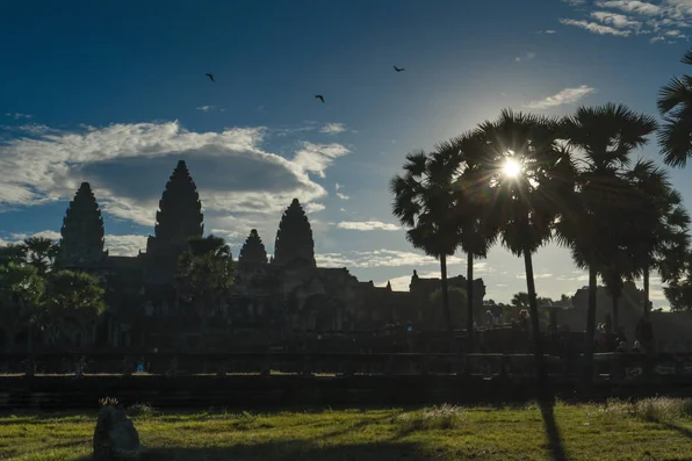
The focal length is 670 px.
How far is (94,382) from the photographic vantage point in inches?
940

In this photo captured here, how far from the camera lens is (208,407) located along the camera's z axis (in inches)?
920

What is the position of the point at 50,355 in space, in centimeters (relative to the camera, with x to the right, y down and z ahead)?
(-1349, 572, 3062)

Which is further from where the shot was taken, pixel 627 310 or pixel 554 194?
pixel 627 310

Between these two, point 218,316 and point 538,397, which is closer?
point 538,397

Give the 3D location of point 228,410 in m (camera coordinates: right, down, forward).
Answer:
(-3.90, 5.95, 22.19)

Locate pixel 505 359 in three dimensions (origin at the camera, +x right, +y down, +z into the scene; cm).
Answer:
(601, 485, 2526)

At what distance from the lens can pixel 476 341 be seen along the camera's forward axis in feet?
131

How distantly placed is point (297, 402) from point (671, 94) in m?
15.8

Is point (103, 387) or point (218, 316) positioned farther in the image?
point (218, 316)

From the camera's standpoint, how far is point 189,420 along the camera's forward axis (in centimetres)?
1801

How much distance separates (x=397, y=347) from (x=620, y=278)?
2122cm

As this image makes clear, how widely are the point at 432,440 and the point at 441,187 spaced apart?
19.3 metres

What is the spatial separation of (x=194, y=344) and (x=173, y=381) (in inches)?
1718

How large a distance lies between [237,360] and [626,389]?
15.3 metres

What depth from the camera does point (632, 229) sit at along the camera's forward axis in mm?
24252

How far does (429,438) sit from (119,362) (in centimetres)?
2912

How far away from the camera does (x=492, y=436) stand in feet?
43.1

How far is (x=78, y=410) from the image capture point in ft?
73.9

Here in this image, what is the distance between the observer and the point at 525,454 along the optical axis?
11.3 metres

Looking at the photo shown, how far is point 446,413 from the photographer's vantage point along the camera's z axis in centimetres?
1553
